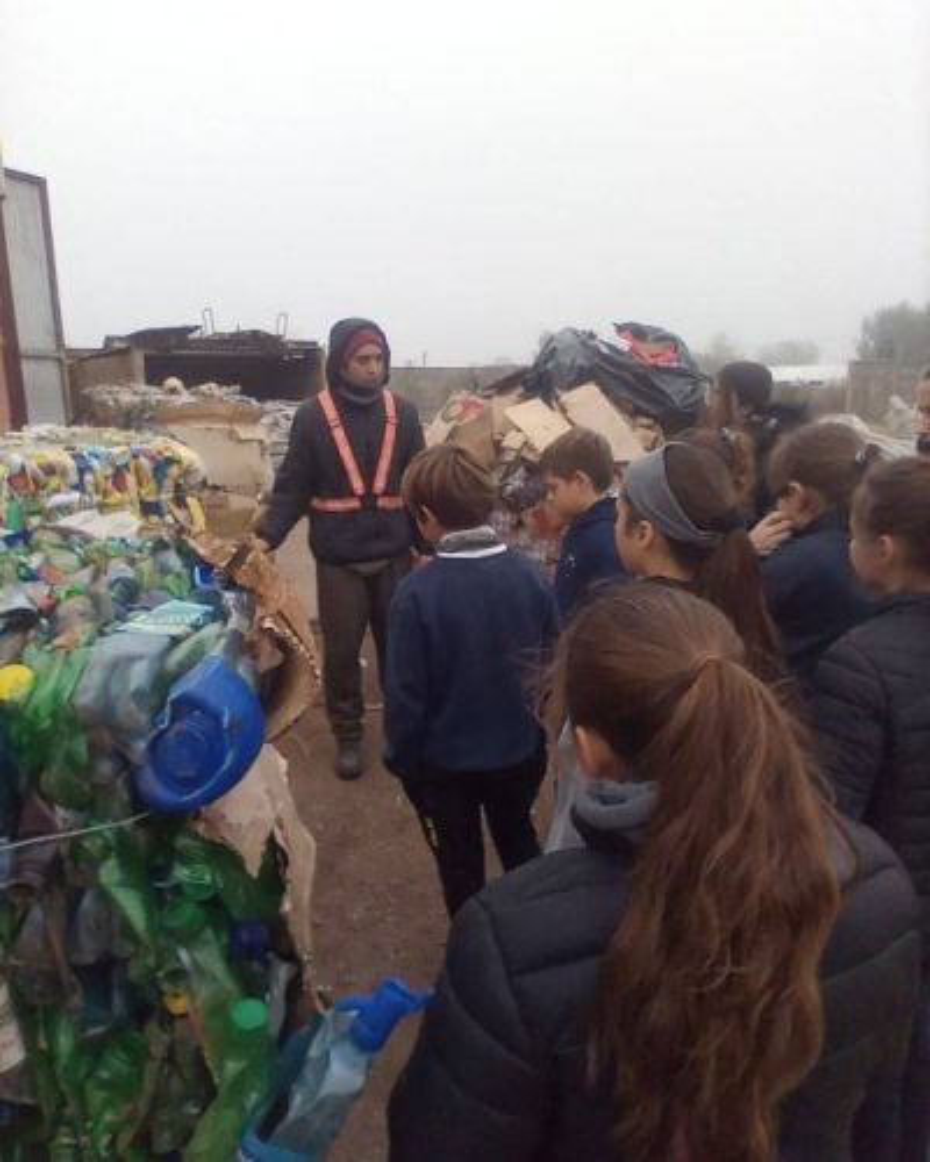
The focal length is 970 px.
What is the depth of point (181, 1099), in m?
1.327
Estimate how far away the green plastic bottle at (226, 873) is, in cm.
129.6
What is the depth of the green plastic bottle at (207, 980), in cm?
127.1
